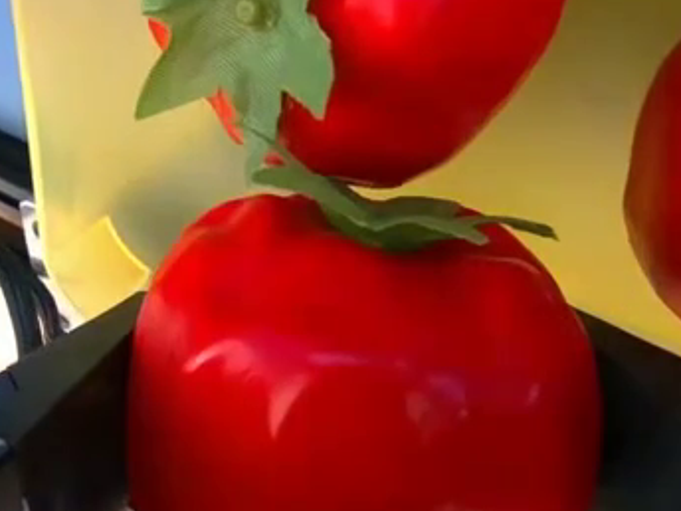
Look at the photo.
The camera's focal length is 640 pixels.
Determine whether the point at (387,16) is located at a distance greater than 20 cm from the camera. No
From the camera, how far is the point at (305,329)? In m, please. ~0.071 m
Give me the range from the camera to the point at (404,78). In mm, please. ~81 mm
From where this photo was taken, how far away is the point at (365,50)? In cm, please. ~7.9 cm
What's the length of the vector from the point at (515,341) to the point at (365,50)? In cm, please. ~3.9 cm
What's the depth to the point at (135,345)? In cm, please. ~8.7 cm
